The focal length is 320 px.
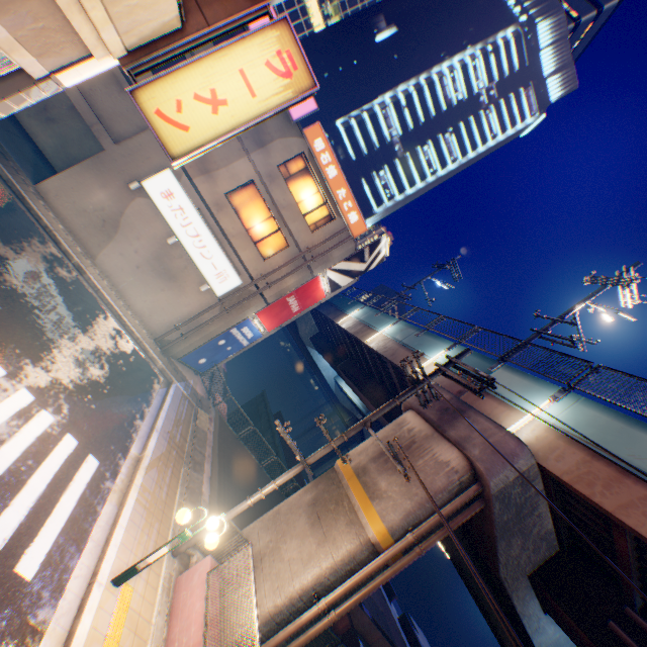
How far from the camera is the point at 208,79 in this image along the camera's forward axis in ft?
20.1

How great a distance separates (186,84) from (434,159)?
50116mm

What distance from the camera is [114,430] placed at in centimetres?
964

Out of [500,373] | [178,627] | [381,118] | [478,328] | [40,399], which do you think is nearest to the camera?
[178,627]

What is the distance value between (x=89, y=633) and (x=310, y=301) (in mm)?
16496

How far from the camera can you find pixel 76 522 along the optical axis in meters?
6.77

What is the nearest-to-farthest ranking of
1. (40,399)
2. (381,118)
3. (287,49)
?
1. (287,49)
2. (40,399)
3. (381,118)

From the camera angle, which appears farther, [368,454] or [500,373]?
[500,373]

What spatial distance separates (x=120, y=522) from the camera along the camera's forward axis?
7559 mm

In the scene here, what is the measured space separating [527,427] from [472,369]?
2718 millimetres

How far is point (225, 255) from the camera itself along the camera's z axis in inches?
642

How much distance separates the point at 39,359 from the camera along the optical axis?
27.9ft

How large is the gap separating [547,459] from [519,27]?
6475cm

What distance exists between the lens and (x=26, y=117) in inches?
652

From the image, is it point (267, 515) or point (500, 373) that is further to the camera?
point (500, 373)

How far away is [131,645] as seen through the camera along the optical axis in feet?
20.0

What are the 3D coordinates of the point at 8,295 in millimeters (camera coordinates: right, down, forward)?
(-8571, -757, 8805)

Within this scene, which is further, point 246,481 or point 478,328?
point 246,481

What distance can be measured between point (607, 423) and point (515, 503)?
10.4 ft

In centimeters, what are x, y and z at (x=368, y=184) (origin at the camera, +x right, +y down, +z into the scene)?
(640, -1978, 4603)

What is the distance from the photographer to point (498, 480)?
26.8ft

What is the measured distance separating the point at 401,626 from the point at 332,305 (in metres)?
32.6

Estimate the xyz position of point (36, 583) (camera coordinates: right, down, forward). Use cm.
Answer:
(-483, 438, 545)
